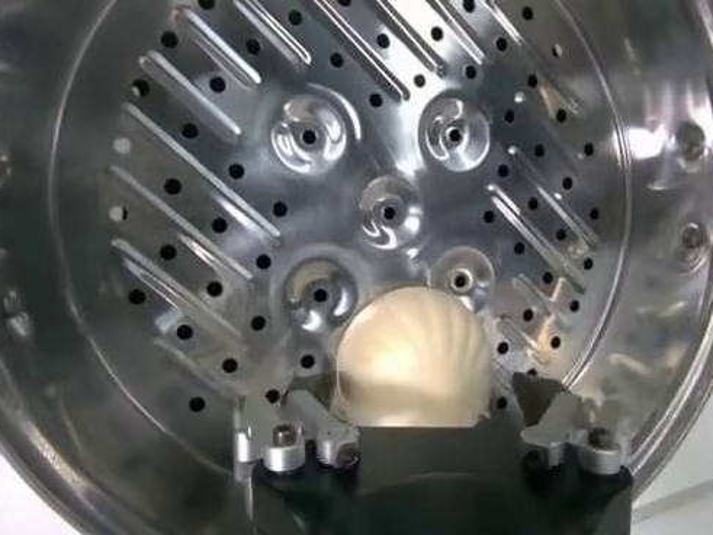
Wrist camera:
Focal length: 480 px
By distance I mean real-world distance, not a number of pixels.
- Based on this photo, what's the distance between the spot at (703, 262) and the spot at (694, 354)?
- Approximately 4.6 centimetres.
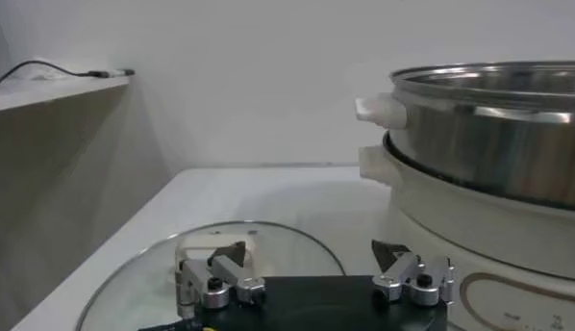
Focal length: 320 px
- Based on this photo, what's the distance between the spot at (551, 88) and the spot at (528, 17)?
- Approximately 26.1 centimetres.
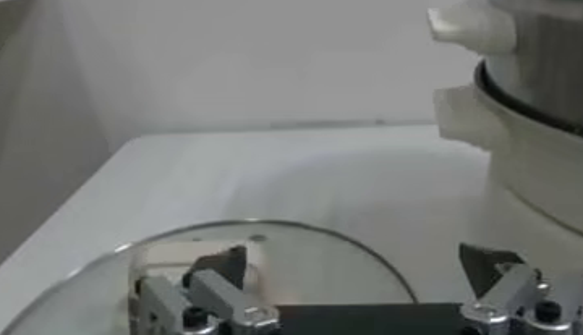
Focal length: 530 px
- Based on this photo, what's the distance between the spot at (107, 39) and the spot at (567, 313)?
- Approximately 65.4 centimetres.
